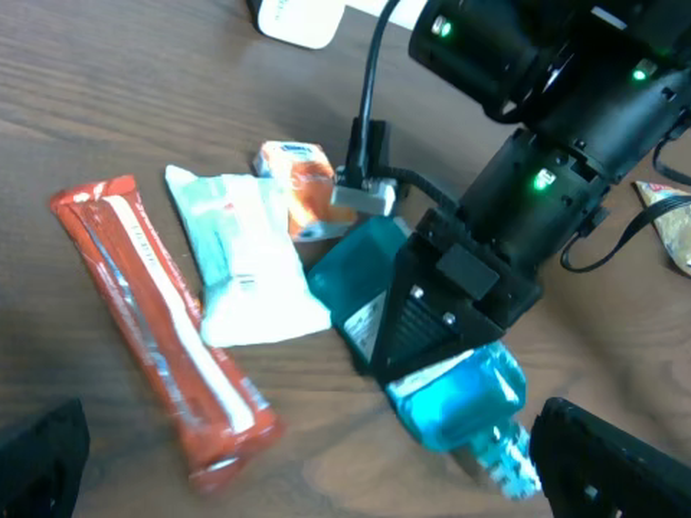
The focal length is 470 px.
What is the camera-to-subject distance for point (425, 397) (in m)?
0.272

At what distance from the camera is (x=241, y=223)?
26.4 cm

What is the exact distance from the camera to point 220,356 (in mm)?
242

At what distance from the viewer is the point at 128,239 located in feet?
0.805

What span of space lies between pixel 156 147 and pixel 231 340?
6.00 inches

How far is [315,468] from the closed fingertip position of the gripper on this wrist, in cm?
16.9

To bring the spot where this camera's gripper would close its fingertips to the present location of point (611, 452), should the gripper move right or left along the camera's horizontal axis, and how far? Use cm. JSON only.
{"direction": "right", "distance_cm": 5.0}

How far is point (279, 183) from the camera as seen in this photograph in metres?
0.302

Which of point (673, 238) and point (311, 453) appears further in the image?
point (673, 238)

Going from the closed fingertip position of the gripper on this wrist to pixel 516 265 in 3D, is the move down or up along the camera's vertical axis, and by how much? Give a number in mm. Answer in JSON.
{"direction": "up", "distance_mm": 31}

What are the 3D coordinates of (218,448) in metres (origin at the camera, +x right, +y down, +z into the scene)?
(-0.060, 0.090, 0.216)

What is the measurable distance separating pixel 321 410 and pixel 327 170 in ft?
0.527

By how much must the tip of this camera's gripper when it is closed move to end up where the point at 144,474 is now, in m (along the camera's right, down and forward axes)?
(-0.081, 0.063, 0.107)

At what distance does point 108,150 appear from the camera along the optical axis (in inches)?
11.44

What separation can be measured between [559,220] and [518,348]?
184 millimetres

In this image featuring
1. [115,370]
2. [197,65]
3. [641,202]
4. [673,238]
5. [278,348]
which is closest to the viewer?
[115,370]

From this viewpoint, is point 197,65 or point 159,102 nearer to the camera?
point 159,102

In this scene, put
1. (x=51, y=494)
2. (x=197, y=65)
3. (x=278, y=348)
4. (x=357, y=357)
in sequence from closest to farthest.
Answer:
1. (x=51, y=494)
2. (x=278, y=348)
3. (x=357, y=357)
4. (x=197, y=65)

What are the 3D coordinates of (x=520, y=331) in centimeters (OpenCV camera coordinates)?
(14.5, 6.1, 40.3)

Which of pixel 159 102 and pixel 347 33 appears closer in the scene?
pixel 159 102

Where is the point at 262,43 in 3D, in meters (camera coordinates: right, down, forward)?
(-0.084, -0.216, 0.463)

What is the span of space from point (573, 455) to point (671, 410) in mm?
463

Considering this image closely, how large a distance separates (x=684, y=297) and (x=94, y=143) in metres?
0.690

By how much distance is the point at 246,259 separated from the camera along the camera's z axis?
25.9 centimetres

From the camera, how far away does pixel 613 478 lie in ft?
0.243

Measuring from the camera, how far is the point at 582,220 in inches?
9.59

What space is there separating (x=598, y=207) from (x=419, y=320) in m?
0.105
